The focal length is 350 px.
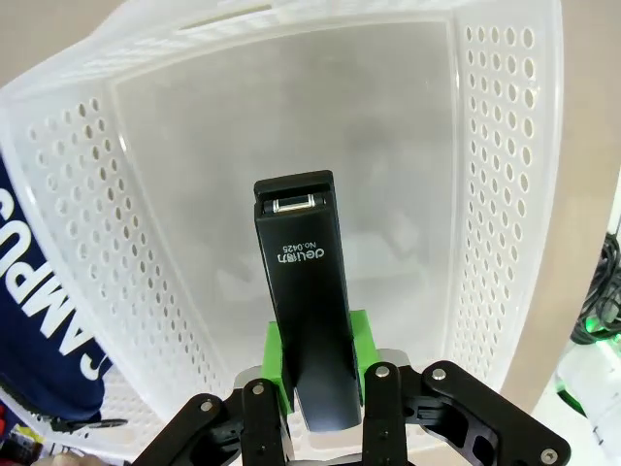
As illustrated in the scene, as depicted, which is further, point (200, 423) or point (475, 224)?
point (475, 224)

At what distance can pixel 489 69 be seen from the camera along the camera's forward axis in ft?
0.427

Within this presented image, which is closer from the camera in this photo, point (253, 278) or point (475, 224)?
point (475, 224)

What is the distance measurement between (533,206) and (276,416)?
126 millimetres

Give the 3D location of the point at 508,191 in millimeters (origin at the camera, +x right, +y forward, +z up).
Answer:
(92, 145, 22)

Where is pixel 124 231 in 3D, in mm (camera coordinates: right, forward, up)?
(-104, 179, 4)

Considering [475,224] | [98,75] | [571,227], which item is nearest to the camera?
[98,75]

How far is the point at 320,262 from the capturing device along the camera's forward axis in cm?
11.7

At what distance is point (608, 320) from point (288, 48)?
0.597 metres

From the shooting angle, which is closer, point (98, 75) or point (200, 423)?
point (200, 423)

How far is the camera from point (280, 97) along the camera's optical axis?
0.547 ft

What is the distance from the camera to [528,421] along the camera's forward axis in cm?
7.2

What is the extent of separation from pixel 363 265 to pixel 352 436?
135mm

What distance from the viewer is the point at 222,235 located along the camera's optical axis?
0.681 ft

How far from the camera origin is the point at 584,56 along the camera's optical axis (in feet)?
0.480

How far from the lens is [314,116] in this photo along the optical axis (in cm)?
17.2

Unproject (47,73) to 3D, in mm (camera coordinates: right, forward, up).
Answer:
(-94, 90, 59)

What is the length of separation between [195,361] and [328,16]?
234mm

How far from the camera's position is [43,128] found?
0.382 ft

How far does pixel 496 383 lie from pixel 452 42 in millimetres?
195

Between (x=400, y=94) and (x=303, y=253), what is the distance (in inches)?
4.10

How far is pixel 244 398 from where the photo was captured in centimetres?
9.9

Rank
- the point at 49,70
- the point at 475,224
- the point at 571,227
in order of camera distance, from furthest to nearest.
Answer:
the point at 571,227, the point at 475,224, the point at 49,70
